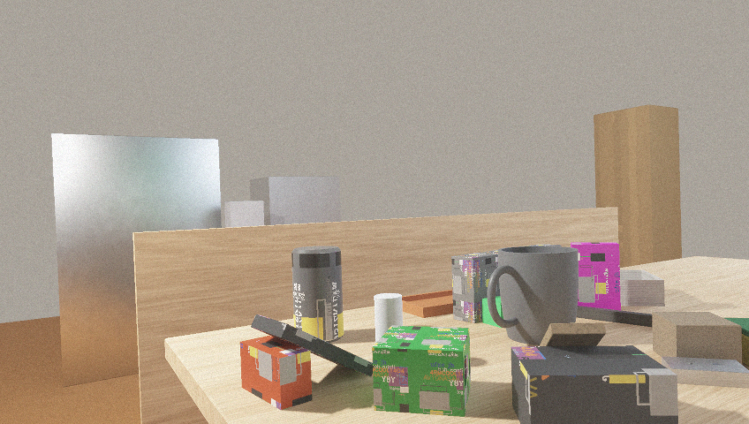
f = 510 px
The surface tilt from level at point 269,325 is 59°.
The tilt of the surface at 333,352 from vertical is 0°.
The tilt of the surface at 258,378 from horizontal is 90°.
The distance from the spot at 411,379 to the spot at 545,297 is 9.8 inches.
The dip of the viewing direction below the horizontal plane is 1°.
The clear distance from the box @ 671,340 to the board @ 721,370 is 0.2 inches.
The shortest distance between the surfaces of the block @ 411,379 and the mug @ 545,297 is 4.6 inches.
